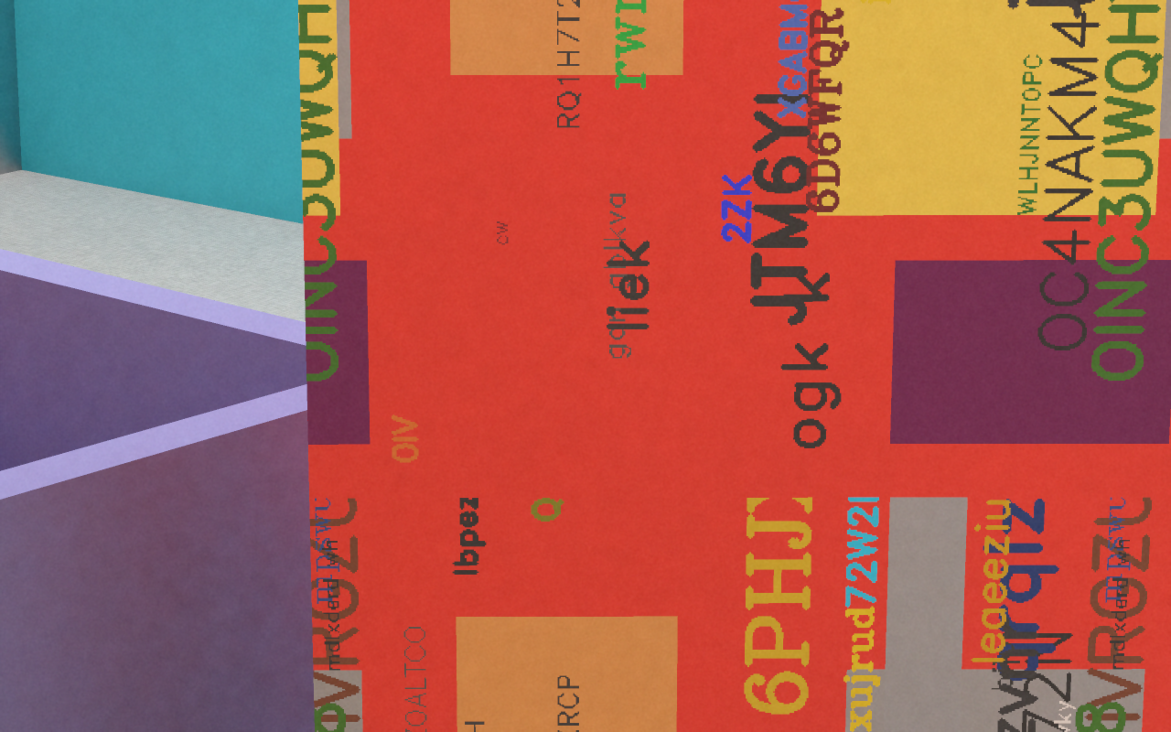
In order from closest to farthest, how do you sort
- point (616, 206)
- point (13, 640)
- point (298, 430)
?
point (616, 206) → point (13, 640) → point (298, 430)

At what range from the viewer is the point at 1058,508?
535 millimetres

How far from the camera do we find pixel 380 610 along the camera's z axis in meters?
0.539

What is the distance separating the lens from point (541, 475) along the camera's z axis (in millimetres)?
533

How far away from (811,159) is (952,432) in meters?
0.052

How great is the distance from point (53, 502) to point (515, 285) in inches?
3.97

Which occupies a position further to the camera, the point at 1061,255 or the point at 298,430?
the point at 298,430

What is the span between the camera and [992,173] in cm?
52.0

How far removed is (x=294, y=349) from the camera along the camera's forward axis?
660mm

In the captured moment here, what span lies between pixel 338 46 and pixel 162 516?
0.115 meters

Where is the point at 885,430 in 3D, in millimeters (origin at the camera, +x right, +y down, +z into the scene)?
(50, 11, 531)

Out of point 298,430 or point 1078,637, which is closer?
point 1078,637

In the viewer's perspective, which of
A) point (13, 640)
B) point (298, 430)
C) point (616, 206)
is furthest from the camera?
point (298, 430)

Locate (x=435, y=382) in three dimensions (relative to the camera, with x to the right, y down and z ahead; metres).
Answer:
(-0.025, 0.003, 0.529)

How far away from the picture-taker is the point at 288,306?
13.460 ft

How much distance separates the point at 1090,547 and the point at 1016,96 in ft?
0.258

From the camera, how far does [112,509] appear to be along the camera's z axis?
0.578 metres

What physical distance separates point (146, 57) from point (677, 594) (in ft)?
13.873

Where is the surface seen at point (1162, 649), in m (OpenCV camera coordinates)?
(0.098, 0.048, 0.542)

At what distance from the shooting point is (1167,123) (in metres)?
0.518

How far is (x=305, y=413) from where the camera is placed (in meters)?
0.612

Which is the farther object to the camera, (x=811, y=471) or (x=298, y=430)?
(x=298, y=430)

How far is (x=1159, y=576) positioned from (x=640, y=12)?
0.427 feet
